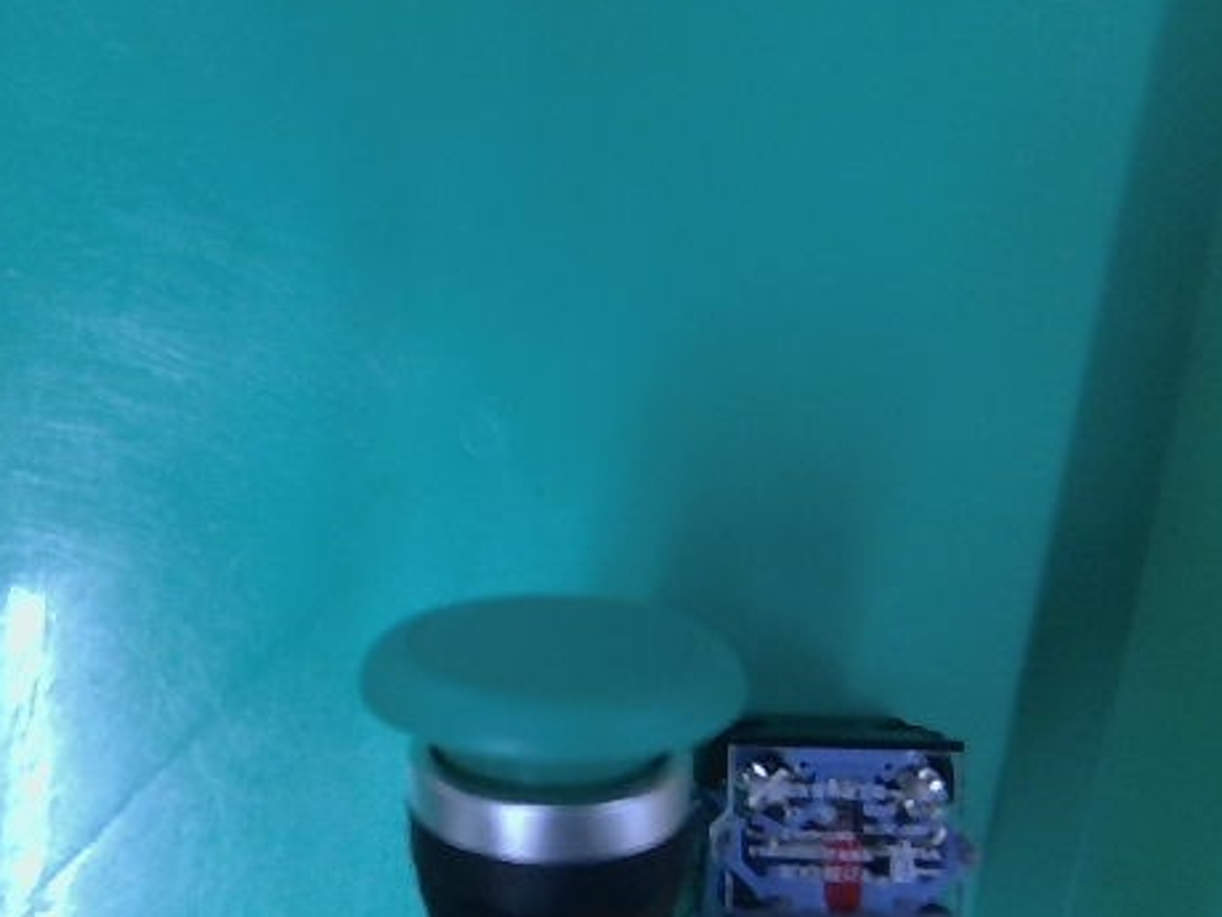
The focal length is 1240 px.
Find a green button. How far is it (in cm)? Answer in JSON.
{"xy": [535, 692], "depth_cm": 12.8}
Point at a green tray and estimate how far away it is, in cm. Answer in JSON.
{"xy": [152, 322], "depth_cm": 19.6}
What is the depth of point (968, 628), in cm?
19.8
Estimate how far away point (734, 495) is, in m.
0.20
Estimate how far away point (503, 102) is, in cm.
19.3
